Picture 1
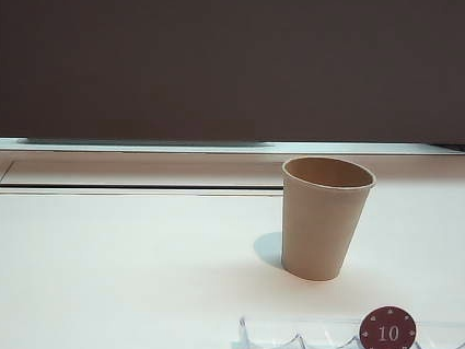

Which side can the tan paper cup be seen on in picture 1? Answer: right
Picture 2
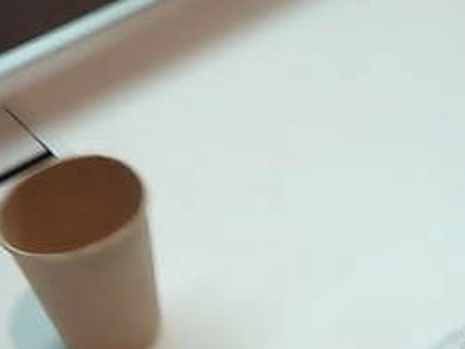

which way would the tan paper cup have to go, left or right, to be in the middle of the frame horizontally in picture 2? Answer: right
